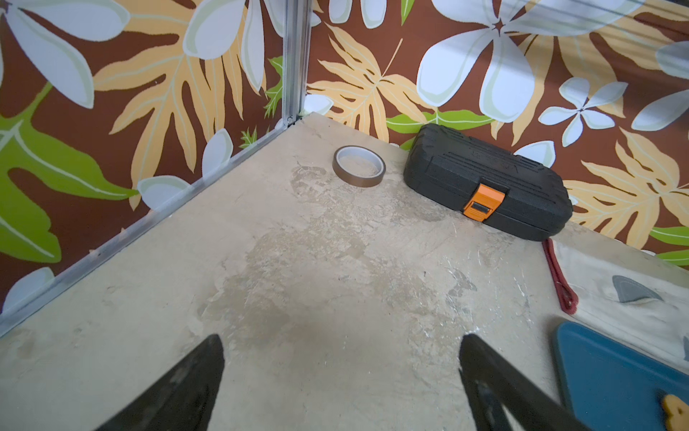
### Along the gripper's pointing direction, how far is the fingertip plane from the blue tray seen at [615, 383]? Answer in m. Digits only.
0.085

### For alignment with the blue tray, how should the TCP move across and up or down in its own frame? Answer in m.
0.284 to the right and 0.173 down

